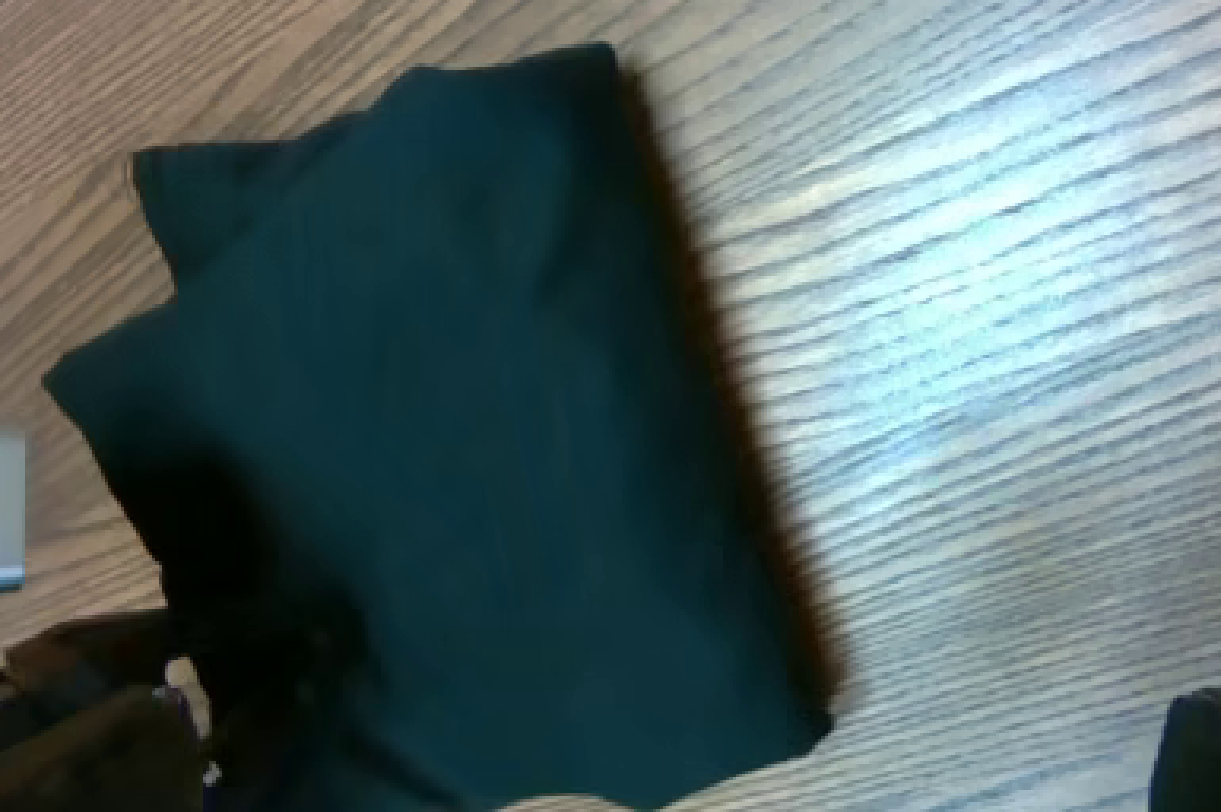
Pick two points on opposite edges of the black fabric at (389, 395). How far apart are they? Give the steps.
Physical size ≈ 20.5 cm
Edge pixels: (304, 137), (521, 797)
Apparent size = √((521 - 304)² + (797 - 137)²) = 695 px
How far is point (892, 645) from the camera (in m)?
0.267
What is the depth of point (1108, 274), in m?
0.245
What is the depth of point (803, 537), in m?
0.276
